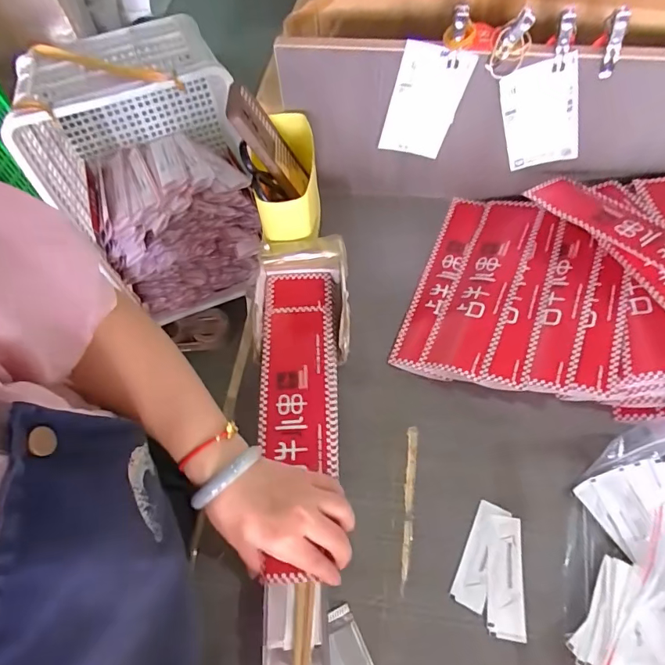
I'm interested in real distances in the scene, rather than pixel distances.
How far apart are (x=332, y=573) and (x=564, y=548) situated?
0.216 meters

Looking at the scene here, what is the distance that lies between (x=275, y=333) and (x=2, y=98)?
4.825 feet

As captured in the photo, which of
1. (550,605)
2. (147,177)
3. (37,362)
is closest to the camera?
(37,362)

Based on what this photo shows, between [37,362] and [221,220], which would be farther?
[221,220]

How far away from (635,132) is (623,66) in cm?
8.9

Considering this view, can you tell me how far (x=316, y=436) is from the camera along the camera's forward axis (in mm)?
438

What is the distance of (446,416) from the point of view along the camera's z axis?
478 mm

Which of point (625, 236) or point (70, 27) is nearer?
point (625, 236)

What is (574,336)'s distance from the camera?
472 mm

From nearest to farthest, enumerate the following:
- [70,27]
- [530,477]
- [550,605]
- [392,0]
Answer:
1. [550,605]
2. [530,477]
3. [392,0]
4. [70,27]

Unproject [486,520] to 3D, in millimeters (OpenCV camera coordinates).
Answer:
(146, 179, 425)

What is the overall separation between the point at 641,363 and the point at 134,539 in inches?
18.12

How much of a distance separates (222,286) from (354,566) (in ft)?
3.283

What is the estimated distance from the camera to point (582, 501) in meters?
0.427

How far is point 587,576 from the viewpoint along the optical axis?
1.302 ft

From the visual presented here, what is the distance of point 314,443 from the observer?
1.426 feet

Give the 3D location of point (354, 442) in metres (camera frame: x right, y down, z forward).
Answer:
(0.023, 0.116, 0.470)

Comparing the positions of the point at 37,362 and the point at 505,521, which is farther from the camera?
the point at 505,521

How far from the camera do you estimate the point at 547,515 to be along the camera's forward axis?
0.427 metres

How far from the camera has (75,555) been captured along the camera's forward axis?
0.224 metres

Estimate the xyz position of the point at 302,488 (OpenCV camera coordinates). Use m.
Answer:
(-0.025, 0.130, 0.373)

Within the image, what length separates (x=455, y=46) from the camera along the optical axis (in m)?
0.457

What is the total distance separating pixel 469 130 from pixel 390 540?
0.471 metres
